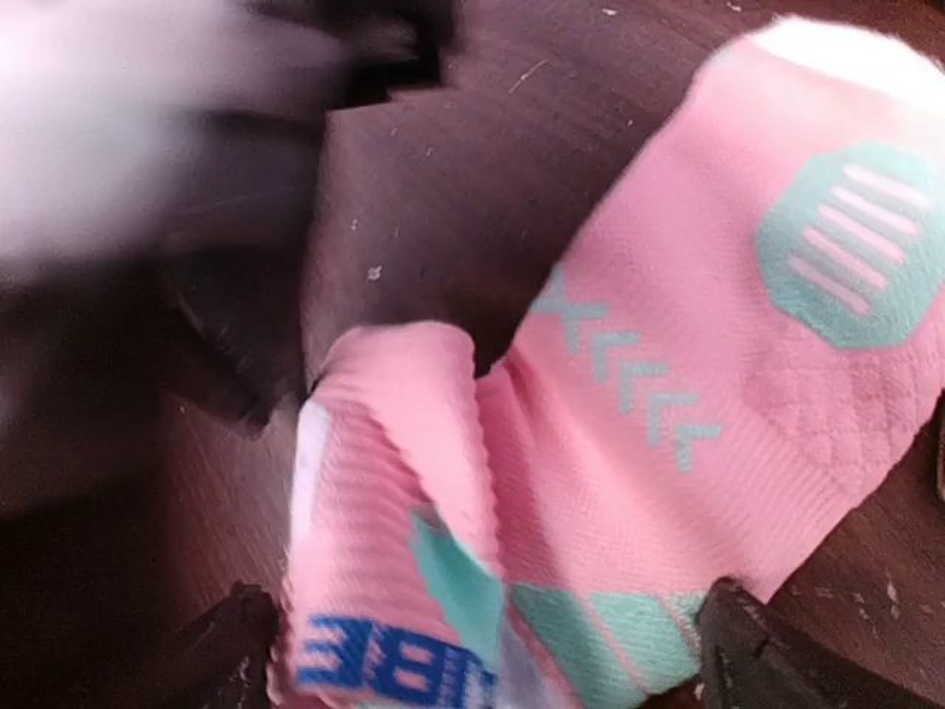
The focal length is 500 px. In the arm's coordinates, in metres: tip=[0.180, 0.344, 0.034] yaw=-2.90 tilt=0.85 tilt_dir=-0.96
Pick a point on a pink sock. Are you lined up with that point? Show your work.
Pink sock: pixel (719, 372)
Spot straight below the gripper: (488, 619)
Error right in the image ≈ 0.051 m
Error up in the image ≈ 0.049 m
Image right, in the arm's axes = (cos(yaw), sin(yaw)) = (cos(-2.90), sin(-2.90)) = (-0.971, -0.239)
Image up, in the arm's axes = (-sin(yaw), cos(yaw)) = (0.239, -0.971)
Move = error right × image right + error up × image up = 0.051 × (-0.971, -0.239) + 0.049 × (0.239, -0.971) = (-0.038, -0.060) m
Goal = tip + move = (0.180, 0.344) + (-0.038, -0.060) = (0.142, 0.284) m
Distance to move = √((-0.038)² + (-0.060)²) = 0.071 m
Lined up (within 0.02 m)? 0.071 ≥ 0.02, so no
